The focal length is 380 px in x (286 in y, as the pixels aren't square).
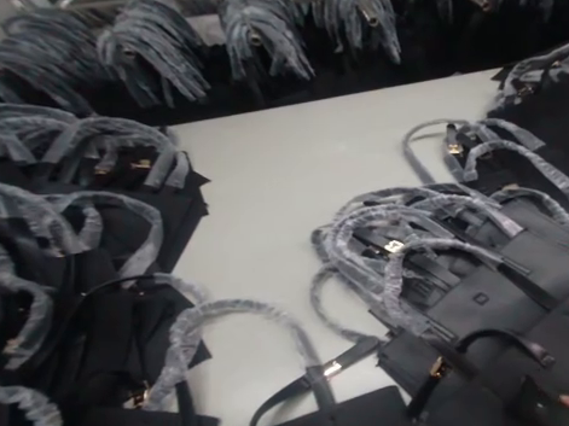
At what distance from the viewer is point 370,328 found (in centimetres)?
50.8

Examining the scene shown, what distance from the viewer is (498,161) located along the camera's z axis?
0.651 m

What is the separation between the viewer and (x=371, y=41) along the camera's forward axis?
124.7 cm

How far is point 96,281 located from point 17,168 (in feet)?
1.324

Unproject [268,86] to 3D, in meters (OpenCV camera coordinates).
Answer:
(-0.030, -0.475, 1.177)

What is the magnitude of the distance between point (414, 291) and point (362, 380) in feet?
0.557

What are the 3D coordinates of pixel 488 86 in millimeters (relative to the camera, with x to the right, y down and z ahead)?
(496, -424, 865)

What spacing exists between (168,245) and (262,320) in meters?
0.268

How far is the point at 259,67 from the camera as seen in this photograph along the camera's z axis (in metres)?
1.138

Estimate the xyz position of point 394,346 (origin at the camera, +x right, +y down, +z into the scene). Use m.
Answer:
(0.138, 0.233, 0.466)

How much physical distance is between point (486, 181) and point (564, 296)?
319mm

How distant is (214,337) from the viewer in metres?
0.588

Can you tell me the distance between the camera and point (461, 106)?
0.812 meters

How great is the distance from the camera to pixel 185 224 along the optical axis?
0.788 meters

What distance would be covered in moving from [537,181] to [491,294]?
29.0 centimetres

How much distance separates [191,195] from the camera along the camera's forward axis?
0.850 m

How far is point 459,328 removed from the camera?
43.6 centimetres
